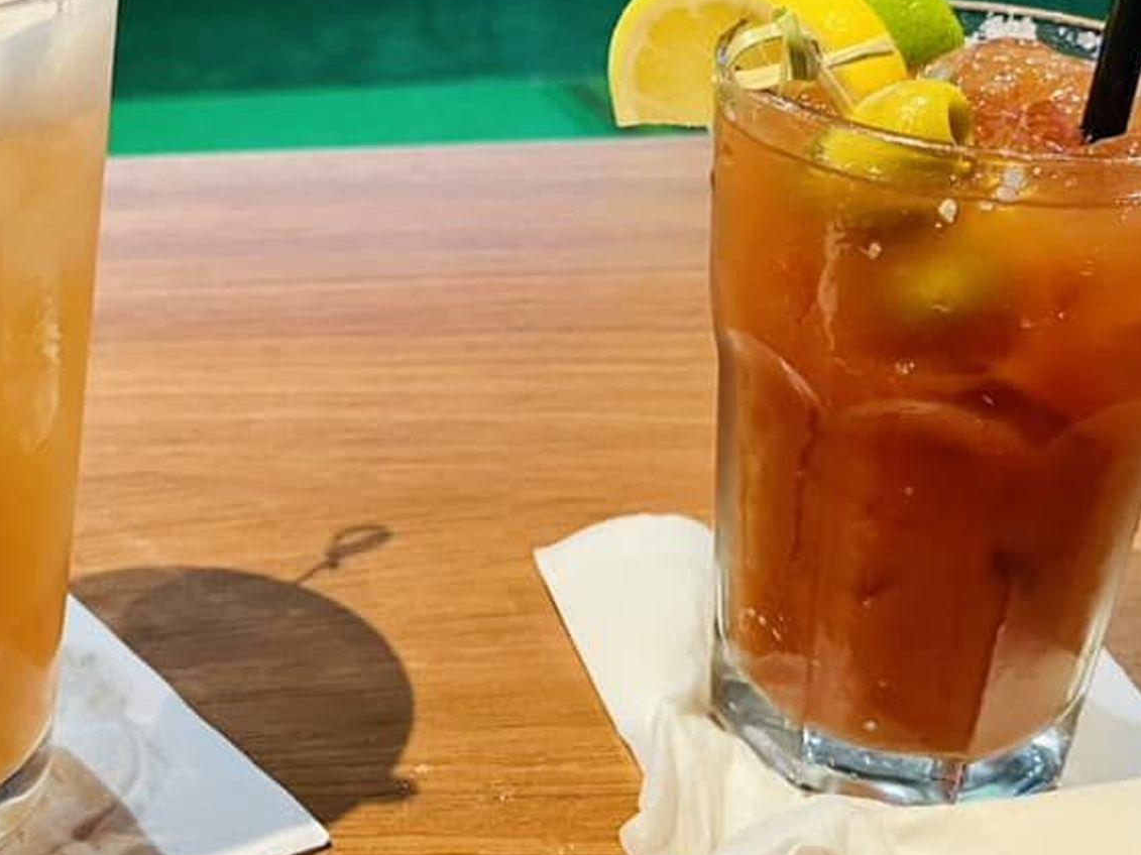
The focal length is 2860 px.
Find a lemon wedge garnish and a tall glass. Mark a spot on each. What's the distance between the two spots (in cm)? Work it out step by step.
Lemon wedge garnish: pixel (715, 6), depth ≈ 47.2 cm
Tall glass: pixel (945, 424), depth ≈ 45.5 cm
Difference across the image ≈ 7.7 cm
Depth difference = 47.2 − 45.5 = 1.7 cm
Straight-line distance = √(difference across the image² + depth difference²) = √(7.7² + 1.7²) = 7.9 cm
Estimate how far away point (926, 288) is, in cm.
44.3
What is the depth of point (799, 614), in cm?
48.1
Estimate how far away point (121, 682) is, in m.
0.492
